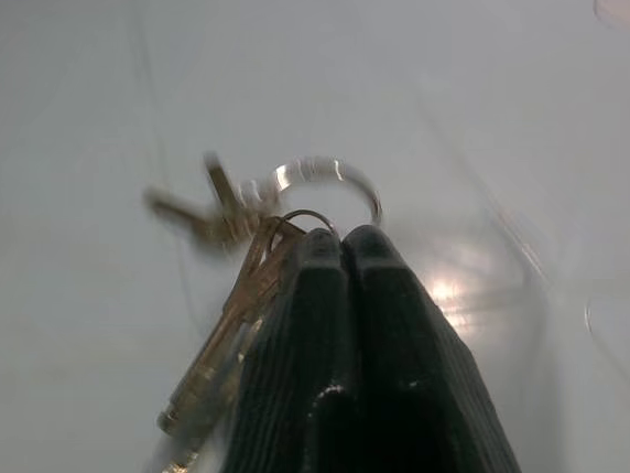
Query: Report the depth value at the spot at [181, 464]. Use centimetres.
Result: 10.2 cm
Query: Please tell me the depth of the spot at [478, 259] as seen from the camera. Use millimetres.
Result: 138 mm
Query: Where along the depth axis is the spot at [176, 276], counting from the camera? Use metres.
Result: 0.131 m
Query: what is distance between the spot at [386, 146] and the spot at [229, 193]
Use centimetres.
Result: 6.1 cm
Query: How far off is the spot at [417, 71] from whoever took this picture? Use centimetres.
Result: 19.9 cm
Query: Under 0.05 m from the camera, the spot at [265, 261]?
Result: Nope
